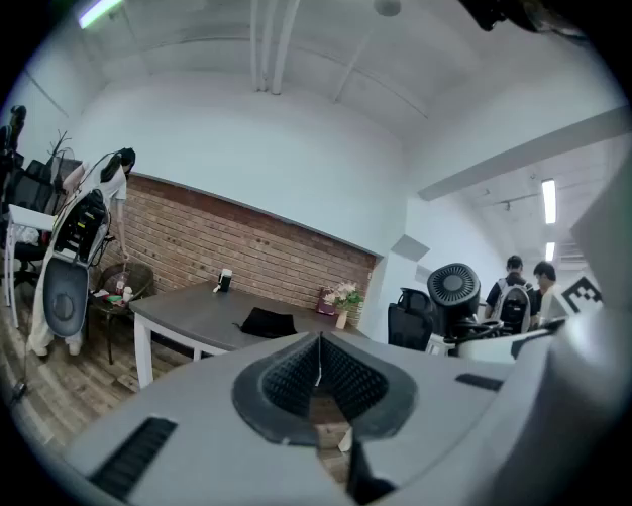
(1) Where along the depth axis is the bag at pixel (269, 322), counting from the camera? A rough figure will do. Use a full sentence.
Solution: The range from the camera to the bag at pixel (269, 322) is 705 mm.
